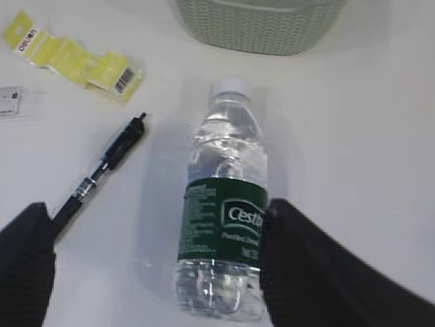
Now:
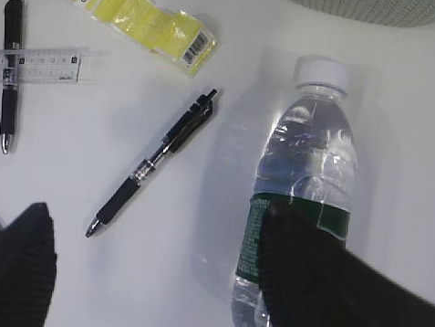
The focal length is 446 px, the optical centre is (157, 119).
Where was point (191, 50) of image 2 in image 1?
[121, 82]
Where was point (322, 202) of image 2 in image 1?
[242, 179]
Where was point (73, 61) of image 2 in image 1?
[14, 97]
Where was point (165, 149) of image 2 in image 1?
[104, 166]
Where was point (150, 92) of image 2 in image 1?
[87, 121]
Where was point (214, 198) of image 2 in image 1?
[152, 206]
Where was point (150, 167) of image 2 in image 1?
[91, 184]
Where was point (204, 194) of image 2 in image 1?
[142, 203]
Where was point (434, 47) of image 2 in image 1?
[314, 68]
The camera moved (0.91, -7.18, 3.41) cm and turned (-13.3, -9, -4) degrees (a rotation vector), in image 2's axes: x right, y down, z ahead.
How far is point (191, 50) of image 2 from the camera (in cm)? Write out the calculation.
Same point in image 1: (121, 82)
Lens distortion: small
Without the rotation = (121, 82) rotated by (13.3, 9, 4) degrees = (198, -26)
Disparity in y = -26 - 50 = -76 px
Pixels from centre = -26 - 119 = -145 px
Depth = (focal length * move down - pixels from centre * move ahead) / disparity = (446 * (-7.18) - (-145) * 3.41) / (-76) = (-3202.28 - (-494.45)) / (-76) = -2707.83 / (-76) = 35.6 cm
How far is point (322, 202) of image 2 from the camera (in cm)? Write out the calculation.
Same point in image 1: (242, 179)
Lens distortion: small
Without the rotation = (242, 179) rotated by (13.3, 9, 4) degrees = (316, 84)
Disparity in y = 84 - 202 = -118 px
Pixels from centre = 84 - 119 = -35 px
Depth = (focal length * move down - pixels from centre * move ahead) / disparity = (446 * (-7.18) - (-35) * 3.41) / (-118) = (-3202.28 - (-119.35)) / (-118) = -3082.93 / (-118) = 26.1 cm
